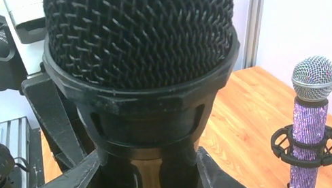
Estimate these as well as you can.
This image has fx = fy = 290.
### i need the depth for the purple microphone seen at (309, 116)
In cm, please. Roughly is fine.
38 cm

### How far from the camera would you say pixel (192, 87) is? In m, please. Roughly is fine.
0.08 m

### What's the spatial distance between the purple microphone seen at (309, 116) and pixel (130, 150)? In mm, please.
347 mm

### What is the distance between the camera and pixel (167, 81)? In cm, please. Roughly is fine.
8 cm

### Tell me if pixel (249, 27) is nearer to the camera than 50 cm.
no

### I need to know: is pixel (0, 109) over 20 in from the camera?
yes

